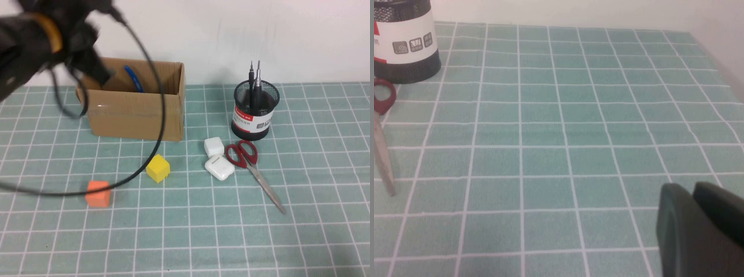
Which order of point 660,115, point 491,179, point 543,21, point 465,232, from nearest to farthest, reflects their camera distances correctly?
point 465,232, point 491,179, point 660,115, point 543,21

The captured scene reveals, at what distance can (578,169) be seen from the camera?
0.35 meters

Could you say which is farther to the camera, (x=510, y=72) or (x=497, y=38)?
(x=497, y=38)

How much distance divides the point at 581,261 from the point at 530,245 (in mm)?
42

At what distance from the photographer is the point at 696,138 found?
0.40 m

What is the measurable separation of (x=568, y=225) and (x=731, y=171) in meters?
0.19

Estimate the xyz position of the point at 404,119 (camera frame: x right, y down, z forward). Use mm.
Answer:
(-160, -24, 376)

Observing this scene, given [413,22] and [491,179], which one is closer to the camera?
[491,179]

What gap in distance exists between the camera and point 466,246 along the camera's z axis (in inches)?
10.90

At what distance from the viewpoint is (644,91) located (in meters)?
0.46

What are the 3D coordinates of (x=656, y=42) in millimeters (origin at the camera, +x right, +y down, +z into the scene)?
(163, -159, 560)

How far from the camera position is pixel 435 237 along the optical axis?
280 millimetres

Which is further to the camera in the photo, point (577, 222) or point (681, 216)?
point (577, 222)

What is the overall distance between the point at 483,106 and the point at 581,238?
7.82 inches

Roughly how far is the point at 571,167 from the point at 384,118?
0.677ft

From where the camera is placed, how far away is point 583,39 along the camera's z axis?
1.793 ft

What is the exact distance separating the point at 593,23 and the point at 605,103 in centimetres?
20.4

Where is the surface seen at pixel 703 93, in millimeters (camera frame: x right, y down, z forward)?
(198, -66, 466)

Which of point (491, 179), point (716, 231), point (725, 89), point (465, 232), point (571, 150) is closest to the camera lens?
point (716, 231)

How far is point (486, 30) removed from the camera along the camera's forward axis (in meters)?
0.54

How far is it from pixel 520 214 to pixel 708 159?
0.21 m

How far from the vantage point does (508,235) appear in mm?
287

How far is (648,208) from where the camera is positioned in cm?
32.0
